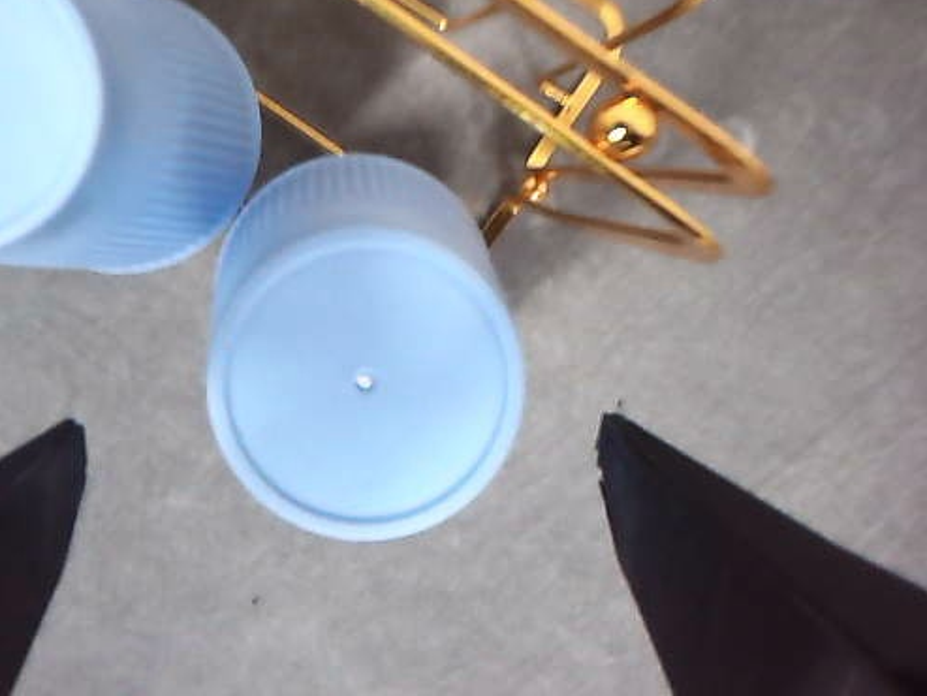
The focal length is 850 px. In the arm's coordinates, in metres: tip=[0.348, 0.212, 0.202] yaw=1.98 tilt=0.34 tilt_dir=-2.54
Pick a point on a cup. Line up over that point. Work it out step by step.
Cup: pixel (367, 367)
Spot straight below the gripper: (356, 404)
Error right in the image ≈ 0.001 m
Error up in the image ≈ 0.006 m
Image right, in the arm's axes = (cos(yaw), sin(yaw)) = (cos(1.98), sin(1.98)) = (-0.398, 0.917)
Image up, in the arm's axes = (-sin(yaw), cos(yaw)) = (-0.917, -0.398)
Move = error right × image right + error up × image up = 0.001 × (-0.398, 0.917) + 0.006 × (-0.917, -0.398) = (-0.006, -0.001) m
Goal = tip + move = (0.348, 0.212) + (-0.006, -0.001) = (0.342, 0.211) m
Length of the move = √((-0.006)² + (-0.001)²) = 0.006 m
Lined up before the move (within 0.02 m)? 0.006 < 0.02, so yes
